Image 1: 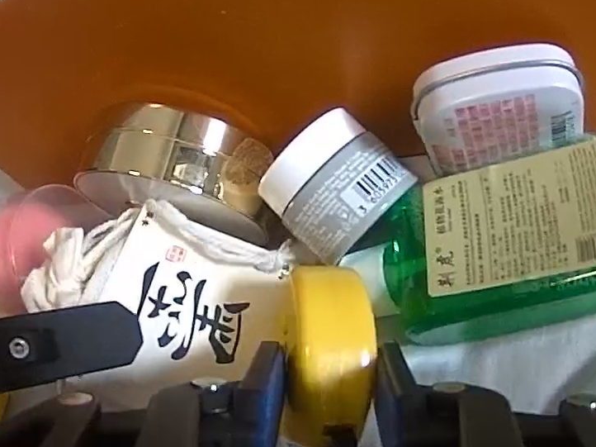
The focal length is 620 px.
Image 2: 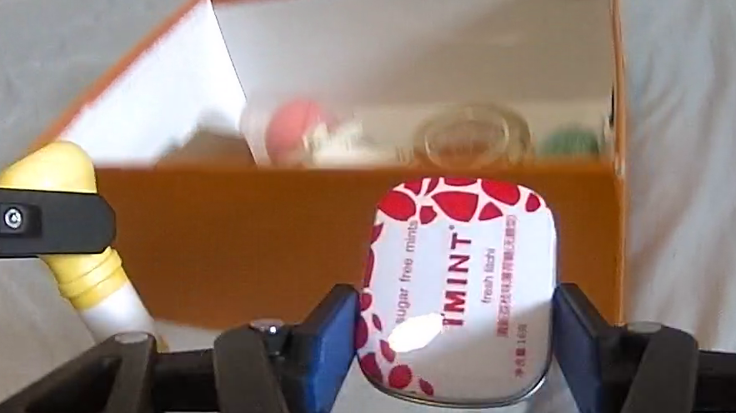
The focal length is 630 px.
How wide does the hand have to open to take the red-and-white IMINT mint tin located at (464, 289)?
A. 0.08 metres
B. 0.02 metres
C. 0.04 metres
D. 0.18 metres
C. 0.04 metres
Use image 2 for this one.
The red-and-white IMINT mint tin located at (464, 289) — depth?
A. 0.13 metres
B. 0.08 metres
A. 0.13 metres
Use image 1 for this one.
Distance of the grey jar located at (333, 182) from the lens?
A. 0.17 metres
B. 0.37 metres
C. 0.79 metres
A. 0.17 metres
